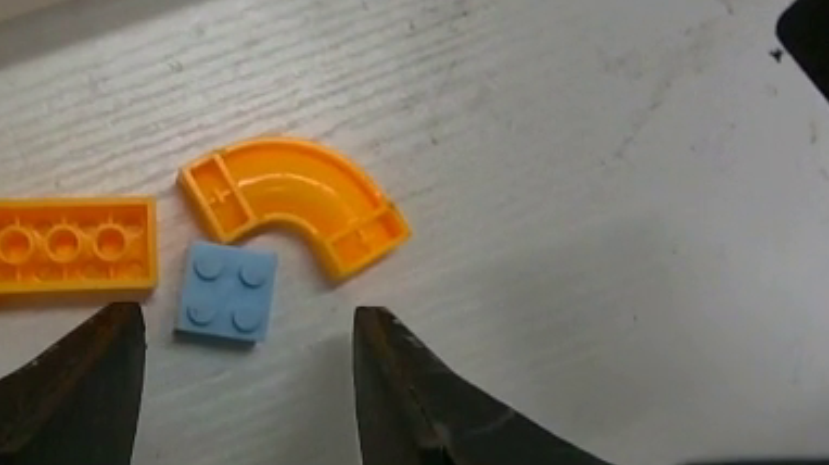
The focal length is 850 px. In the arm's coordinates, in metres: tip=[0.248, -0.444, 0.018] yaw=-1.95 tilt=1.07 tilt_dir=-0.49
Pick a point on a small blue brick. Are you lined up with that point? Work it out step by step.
Small blue brick: at (226, 296)
Spot straight below the gripper: (257, 324)
Gap right in the picture ~ -0.005 m
Gap up in the picture ~ 0.005 m
Picture right, in the arm's axes = (cos(yaw), sin(yaw)) = (cos(-1.95), sin(-1.95)) = (-0.370, -0.929)
Picture up, in the arm's axes = (-sin(yaw), cos(yaw)) = (0.929, -0.370)
Move = gap right * picture right + gap up * picture up = -0.005 * (-0.370, -0.929) + 0.005 * (0.929, -0.370) = (0.006, 0.003) m
Goal = tip + move = (0.248, -0.444) + (0.006, 0.003) = (0.254, -0.441) m
Length of the move = sqrt(0.006**2 + 0.003**2) = 0.007 m
Lined up (within 0.02 m)? 0.007 < 0.02, so yes
